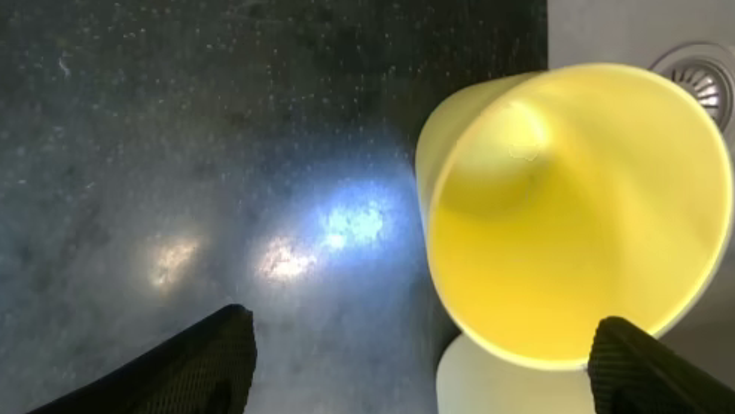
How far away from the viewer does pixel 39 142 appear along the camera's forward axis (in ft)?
0.545

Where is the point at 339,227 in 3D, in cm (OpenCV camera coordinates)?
(-1.0, 0.8, 18.9)

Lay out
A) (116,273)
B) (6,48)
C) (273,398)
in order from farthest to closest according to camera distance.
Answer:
1. (273,398)
2. (116,273)
3. (6,48)

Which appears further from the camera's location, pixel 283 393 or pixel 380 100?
pixel 283 393

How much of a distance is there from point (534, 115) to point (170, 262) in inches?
5.78

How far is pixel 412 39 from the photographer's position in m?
0.171

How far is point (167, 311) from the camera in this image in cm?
19.0

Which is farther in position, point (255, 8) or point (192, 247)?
point (192, 247)

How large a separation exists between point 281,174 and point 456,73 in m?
0.075

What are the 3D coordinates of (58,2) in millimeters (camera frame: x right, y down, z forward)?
(-96, -64, 155)

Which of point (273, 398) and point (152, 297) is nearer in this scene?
point (152, 297)

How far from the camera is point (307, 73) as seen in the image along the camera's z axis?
17.0cm

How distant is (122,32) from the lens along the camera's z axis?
15.9 cm

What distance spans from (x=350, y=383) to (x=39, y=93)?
15.9cm

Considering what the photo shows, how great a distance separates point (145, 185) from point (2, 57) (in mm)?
57

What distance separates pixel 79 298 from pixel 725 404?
0.645 ft

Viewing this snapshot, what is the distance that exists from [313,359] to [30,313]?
106mm

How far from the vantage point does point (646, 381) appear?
68 millimetres

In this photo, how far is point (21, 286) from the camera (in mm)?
180

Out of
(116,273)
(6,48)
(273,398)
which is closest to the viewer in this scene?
(6,48)

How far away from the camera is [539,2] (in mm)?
173

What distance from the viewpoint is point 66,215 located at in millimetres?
174

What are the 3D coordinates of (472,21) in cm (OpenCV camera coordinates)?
(3.9, -6.8, 17.2)
